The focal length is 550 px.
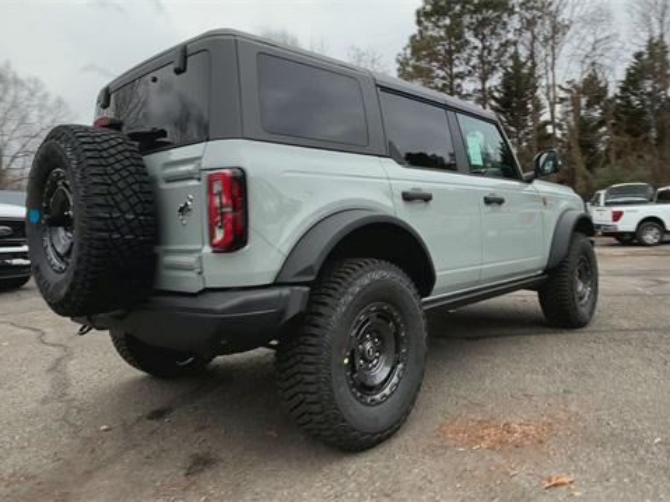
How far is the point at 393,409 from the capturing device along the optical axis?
9.05 feet

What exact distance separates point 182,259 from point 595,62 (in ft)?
101

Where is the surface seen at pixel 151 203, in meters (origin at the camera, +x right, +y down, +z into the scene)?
(-0.83, -0.21, 2.47)

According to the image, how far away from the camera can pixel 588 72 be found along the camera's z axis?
28537 millimetres

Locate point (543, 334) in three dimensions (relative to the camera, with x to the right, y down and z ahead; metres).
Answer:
(1.80, 0.73, 4.89)

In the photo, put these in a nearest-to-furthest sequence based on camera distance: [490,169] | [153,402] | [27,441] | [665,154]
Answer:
[27,441]
[153,402]
[490,169]
[665,154]

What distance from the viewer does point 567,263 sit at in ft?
15.7

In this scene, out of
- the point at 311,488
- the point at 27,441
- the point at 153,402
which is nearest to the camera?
the point at 311,488

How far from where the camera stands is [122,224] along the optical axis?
2.34 m

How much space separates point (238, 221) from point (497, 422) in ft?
5.80

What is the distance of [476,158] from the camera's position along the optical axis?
4097 millimetres

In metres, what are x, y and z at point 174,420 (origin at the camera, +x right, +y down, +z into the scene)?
(-0.93, 0.98, 3.17)

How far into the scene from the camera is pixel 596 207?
17009mm

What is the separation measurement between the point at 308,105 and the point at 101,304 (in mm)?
1362

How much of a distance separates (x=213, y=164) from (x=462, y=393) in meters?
2.11

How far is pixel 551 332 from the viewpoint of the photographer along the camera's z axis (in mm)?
4973

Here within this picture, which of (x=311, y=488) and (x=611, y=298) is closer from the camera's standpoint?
(x=311, y=488)

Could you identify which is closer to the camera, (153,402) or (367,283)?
(367,283)

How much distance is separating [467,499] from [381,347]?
86cm

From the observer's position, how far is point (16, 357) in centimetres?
456

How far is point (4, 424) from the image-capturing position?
3.15m

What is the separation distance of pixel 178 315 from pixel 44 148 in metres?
1.09

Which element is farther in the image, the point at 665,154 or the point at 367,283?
the point at 665,154
